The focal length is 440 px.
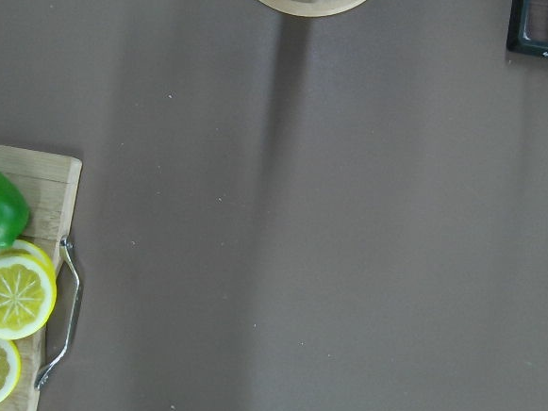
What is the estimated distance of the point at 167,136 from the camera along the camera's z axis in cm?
34.2

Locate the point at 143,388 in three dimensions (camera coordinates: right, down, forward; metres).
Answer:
(-0.099, 0.140, 0.333)

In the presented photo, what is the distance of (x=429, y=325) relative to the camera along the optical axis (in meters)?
0.333

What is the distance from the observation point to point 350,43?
0.344m

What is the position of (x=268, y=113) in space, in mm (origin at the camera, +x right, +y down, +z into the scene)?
(-4, -72, 342)

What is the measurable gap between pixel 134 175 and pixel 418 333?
0.821ft

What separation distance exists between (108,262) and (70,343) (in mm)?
68

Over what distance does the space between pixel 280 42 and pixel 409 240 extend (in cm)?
18.6

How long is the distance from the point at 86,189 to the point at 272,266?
15.7 cm

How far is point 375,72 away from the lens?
34.3 centimetres

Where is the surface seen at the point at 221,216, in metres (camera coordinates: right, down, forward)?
(-0.041, 0.008, 0.339)

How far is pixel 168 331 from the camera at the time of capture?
335 mm

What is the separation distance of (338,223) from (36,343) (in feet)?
0.791

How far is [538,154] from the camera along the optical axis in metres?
0.338

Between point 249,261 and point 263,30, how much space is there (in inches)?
7.21

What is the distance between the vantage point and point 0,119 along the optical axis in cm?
34.5

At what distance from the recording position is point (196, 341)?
33.4cm

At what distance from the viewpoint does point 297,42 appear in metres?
0.345

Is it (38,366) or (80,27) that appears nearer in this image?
(38,366)

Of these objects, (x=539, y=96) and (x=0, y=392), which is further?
(x=539, y=96)
